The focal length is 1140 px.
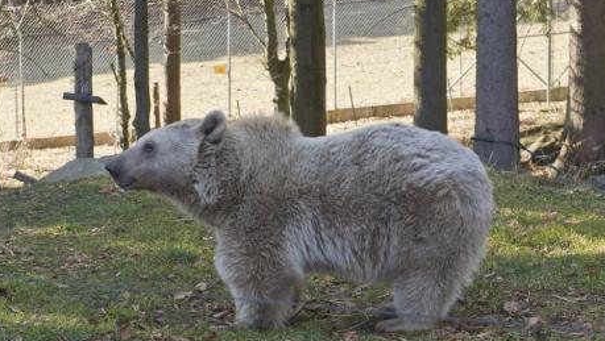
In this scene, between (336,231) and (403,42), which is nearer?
(336,231)

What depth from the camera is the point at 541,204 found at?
11.4 m

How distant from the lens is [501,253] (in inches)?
381

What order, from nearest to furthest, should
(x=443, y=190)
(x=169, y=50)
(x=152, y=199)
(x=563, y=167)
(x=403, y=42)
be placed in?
(x=443, y=190), (x=152, y=199), (x=563, y=167), (x=169, y=50), (x=403, y=42)

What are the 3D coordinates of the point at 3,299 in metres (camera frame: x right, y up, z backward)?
(-2.24, -0.97, -8.55)

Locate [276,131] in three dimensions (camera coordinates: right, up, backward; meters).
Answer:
(-0.19, 0.29, -8.38)

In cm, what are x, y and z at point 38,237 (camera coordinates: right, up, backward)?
(-257, -66, -1116)

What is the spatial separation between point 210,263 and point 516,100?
5680 mm

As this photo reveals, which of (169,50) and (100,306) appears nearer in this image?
(100,306)

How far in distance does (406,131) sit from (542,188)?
4.71 meters

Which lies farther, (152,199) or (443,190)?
(152,199)

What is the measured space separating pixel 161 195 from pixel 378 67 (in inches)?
1069

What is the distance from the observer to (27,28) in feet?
110

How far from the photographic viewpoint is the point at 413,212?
763cm

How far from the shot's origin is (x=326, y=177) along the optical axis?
790 cm

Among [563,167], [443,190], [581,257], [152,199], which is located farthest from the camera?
[563,167]

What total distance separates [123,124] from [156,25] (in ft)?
43.6

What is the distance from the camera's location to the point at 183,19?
3201cm

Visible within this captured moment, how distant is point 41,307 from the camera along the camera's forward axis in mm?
8373

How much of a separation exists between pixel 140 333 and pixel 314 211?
1444 mm

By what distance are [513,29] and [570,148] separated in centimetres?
543

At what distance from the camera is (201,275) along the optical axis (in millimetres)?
9542

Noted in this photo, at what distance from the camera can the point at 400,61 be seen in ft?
119
